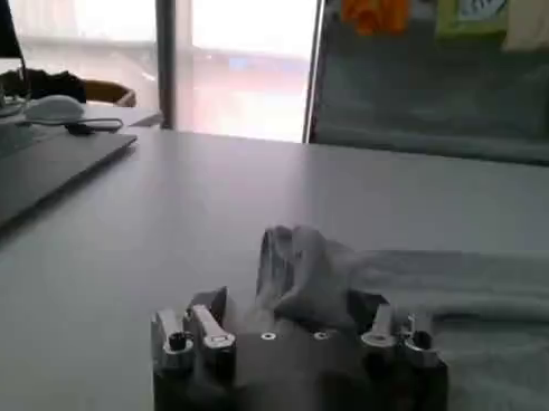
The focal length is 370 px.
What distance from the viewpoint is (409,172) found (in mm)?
532

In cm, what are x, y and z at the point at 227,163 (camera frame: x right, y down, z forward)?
(-6.4, -5.6, 49.7)

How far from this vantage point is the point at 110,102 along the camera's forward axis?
1647 mm

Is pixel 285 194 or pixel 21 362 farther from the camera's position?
pixel 285 194

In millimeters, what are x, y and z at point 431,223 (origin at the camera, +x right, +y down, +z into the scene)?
(153, 18, 364)

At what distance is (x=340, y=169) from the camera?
51.6cm

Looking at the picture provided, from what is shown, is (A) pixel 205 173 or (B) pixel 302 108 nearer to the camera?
(A) pixel 205 173

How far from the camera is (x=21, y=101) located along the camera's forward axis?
818 millimetres

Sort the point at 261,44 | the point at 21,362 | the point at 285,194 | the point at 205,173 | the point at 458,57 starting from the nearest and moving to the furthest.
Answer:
1. the point at 21,362
2. the point at 285,194
3. the point at 205,173
4. the point at 458,57
5. the point at 261,44

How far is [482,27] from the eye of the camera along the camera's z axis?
1.021 metres

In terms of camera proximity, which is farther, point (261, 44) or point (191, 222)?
point (261, 44)

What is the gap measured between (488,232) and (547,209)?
13.7 centimetres

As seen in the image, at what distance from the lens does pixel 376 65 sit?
142.7 centimetres

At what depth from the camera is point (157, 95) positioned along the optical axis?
178.4 centimetres

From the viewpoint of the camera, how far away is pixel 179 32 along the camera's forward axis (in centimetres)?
166.2

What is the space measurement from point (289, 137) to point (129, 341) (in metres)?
1.626

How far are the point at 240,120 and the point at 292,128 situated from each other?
0.819ft

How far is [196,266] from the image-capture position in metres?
0.258

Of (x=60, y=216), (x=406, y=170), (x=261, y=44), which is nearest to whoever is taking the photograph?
(x=60, y=216)

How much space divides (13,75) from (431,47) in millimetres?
1632

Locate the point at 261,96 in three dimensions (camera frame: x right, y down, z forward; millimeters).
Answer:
(-63, -504, 1711)

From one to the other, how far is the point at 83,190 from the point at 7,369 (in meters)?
0.236

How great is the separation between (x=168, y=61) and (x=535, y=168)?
5.080 feet
